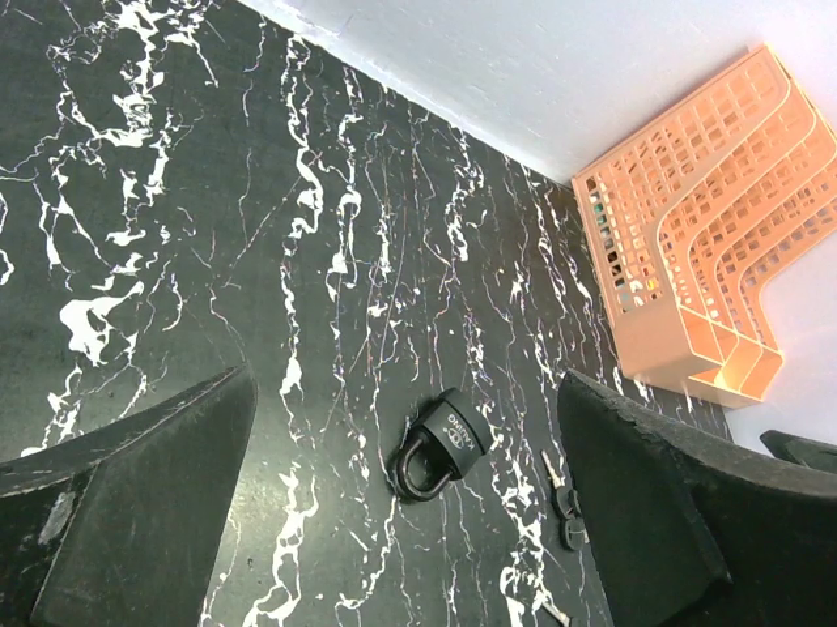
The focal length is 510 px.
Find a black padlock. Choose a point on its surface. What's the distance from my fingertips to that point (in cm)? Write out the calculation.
Where the fingertips would meet: at (402, 382), depth: about 14.9 cm
Black padlock: at (451, 427), depth: about 38.7 cm
Forward = object depth - fingertip depth = 38.7 - 14.9 = 23.8 cm
Right of the fingertips: about 3.4 cm
Down from the fingertips: about 6.5 cm
Total distance = sqrt(forward^2 + right^2 + down^2) = sqrt(23.8^2 + 3.4^2 + 6.5^2) = 24.9 cm
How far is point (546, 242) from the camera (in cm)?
64.5
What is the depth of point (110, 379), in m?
0.281
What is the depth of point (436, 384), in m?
0.431
